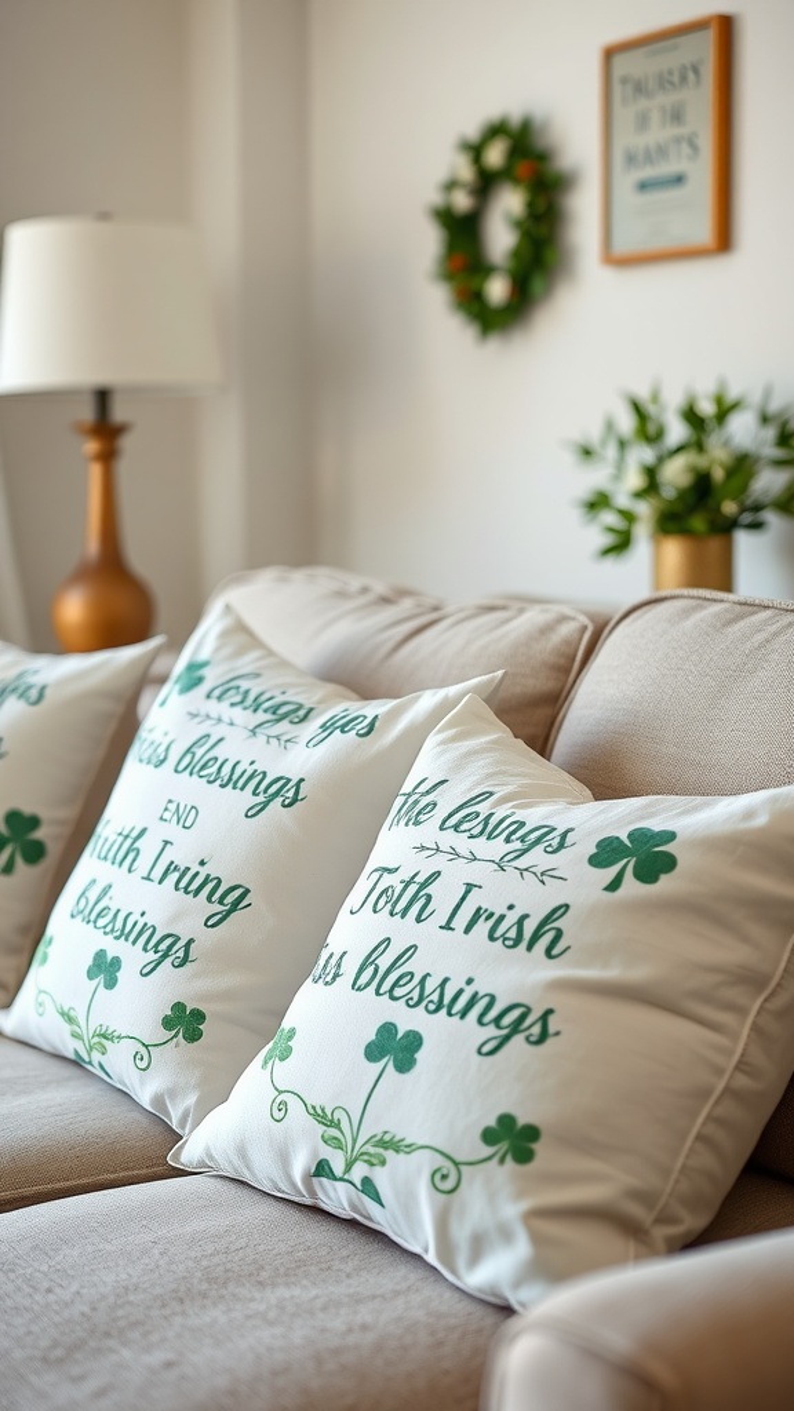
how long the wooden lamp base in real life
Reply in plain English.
The longest side of the wooden lamp base is approximately 0.40 meters.
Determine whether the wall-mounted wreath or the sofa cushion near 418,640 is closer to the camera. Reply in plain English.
In this photo, of the wall-mounted wreath and the sofa cushion near 418,640, the one closer to the camera is the sofa cushion.
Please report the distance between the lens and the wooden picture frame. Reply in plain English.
In camera coordinates, the wooden picture frame has a depth of 3.77 meters.
